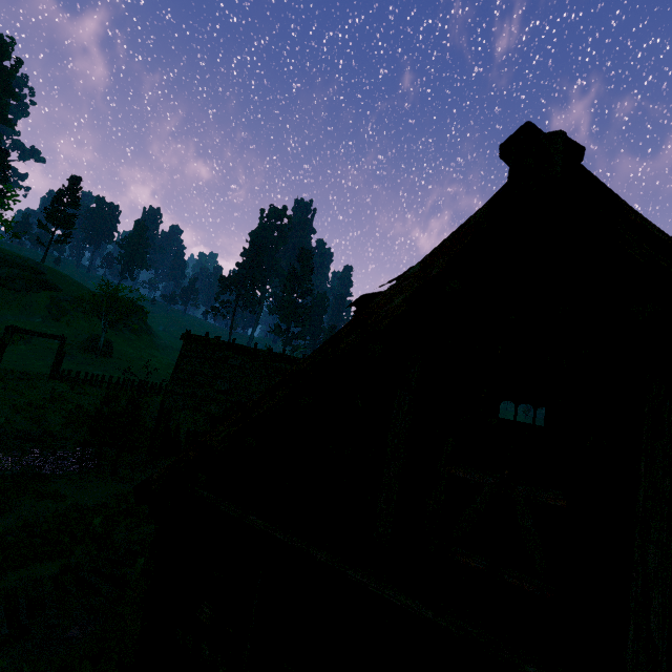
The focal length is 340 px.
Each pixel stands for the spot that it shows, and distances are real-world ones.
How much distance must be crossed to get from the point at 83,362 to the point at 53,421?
68.9 ft

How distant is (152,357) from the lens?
181 feet

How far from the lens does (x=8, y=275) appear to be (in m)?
47.7

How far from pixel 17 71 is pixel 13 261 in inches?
1775

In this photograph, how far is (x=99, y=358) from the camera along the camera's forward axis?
1720 inches

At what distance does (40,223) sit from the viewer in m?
55.1

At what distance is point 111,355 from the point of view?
47000mm

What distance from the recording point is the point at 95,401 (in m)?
27.8

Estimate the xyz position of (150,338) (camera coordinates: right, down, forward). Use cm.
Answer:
(-3468, 49, 6288)

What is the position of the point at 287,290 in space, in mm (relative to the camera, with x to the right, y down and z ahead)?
(-11216, -10493, 77188)

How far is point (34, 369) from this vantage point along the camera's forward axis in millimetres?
31297

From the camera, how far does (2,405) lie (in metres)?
22.2

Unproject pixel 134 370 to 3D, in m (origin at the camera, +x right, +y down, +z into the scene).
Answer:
(-27.19, 4.61, 45.44)

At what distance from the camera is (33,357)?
120 feet
